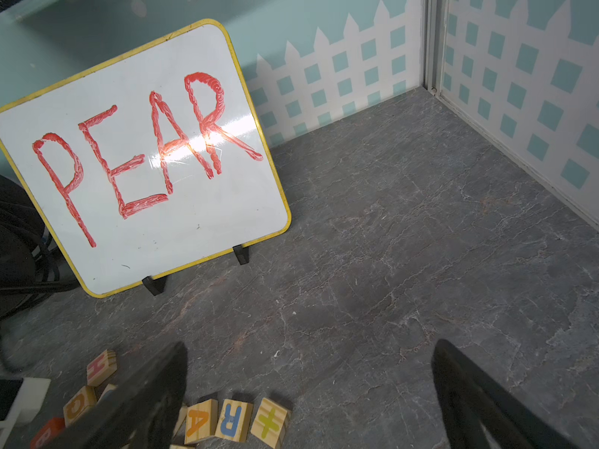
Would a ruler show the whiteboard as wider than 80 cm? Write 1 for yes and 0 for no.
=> 0
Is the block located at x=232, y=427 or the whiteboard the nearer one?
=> block
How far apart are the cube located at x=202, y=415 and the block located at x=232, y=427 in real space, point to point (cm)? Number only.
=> 4.0
